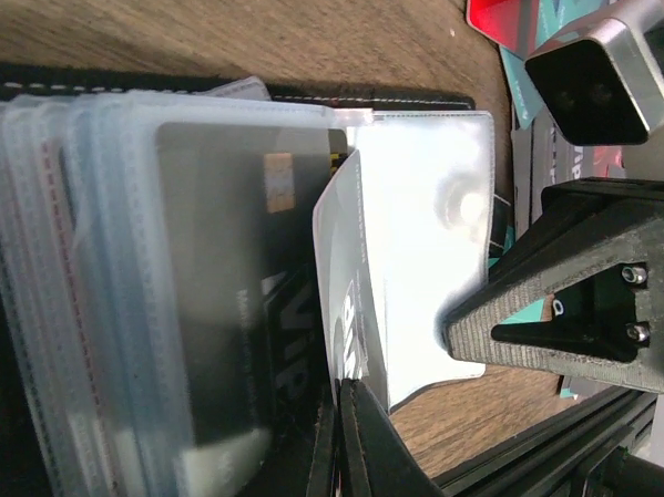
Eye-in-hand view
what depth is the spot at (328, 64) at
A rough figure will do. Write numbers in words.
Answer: Eleven centimetres
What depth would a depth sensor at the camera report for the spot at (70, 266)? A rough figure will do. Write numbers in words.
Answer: Six centimetres
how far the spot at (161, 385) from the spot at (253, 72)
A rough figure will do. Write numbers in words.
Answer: Seven centimetres
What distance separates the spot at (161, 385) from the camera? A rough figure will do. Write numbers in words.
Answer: Seven centimetres
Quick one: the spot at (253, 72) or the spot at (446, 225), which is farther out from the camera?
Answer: The spot at (446, 225)
